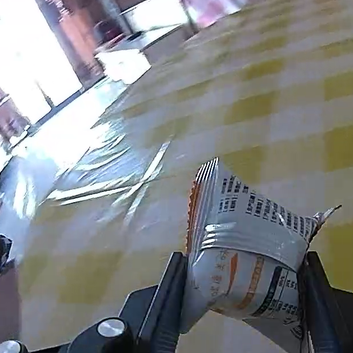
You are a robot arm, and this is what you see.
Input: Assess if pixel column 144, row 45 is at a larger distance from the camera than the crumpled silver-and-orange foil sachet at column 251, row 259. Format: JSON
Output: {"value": true}
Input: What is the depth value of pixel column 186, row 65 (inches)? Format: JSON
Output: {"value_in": 27}
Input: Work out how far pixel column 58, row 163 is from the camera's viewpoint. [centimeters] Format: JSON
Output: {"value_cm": 331}
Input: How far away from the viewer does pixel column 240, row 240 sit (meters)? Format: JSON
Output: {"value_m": 0.10}
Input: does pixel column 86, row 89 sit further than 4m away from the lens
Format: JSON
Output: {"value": true}
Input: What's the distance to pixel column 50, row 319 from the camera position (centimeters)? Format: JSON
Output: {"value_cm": 29}
